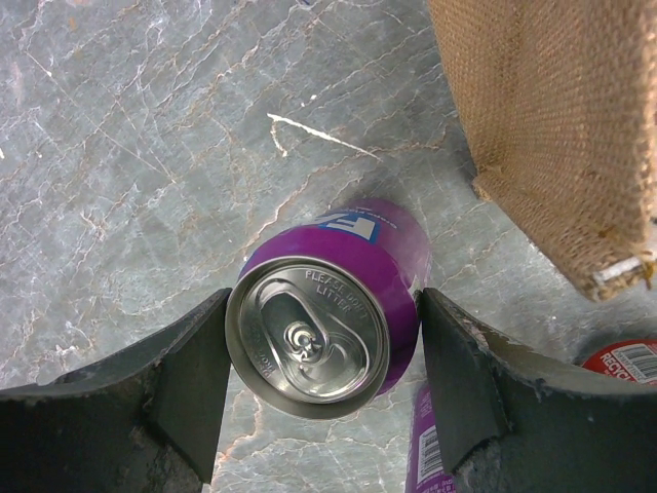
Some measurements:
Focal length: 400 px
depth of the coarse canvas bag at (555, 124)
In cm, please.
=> 10.3 centimetres
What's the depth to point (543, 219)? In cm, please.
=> 10.0 centimetres
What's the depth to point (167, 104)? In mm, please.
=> 237 millimetres
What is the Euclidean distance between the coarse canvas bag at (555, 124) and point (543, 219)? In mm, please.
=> 25 millimetres
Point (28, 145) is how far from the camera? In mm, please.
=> 266 millimetres
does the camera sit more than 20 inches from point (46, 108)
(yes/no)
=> No
